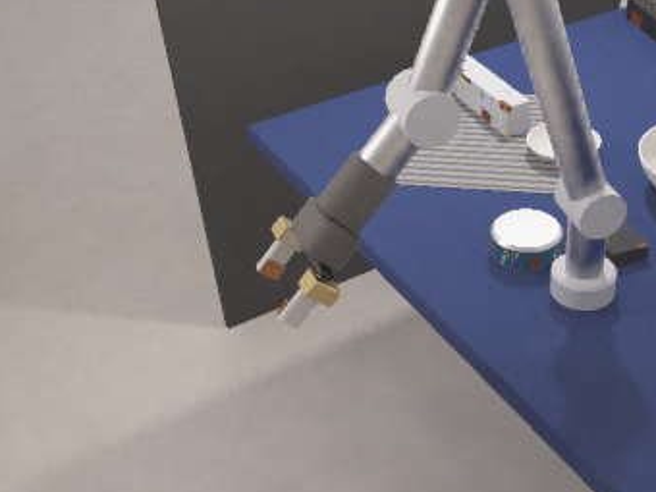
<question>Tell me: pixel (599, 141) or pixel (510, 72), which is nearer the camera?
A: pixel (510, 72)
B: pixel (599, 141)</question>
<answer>B</answer>
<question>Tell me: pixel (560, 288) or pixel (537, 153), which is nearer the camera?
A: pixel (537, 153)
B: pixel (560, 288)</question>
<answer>B</answer>
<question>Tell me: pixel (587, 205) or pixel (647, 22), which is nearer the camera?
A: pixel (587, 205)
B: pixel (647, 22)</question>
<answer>A</answer>
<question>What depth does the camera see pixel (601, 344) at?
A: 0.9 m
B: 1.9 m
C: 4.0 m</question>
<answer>A</answer>
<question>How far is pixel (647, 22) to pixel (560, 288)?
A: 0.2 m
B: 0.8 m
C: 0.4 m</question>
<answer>B</answer>
